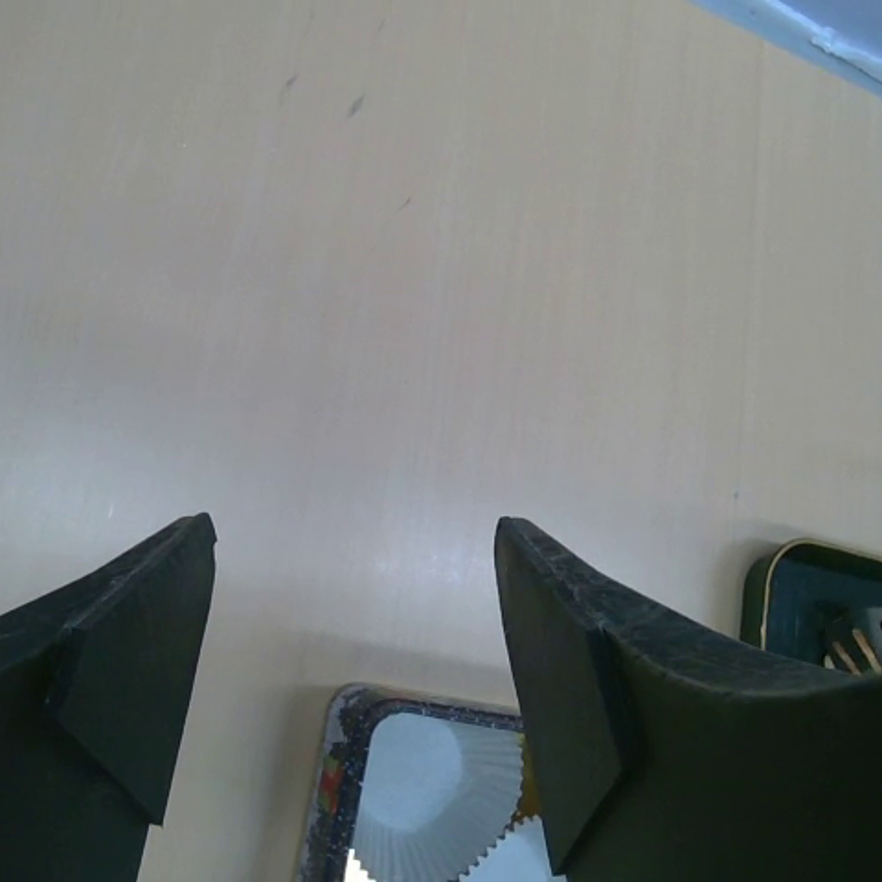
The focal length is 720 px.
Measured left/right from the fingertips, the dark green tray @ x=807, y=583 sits 23.8 centimetres to the right.
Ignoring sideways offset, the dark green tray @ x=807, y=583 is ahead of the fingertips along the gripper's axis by 10.6 centimetres.
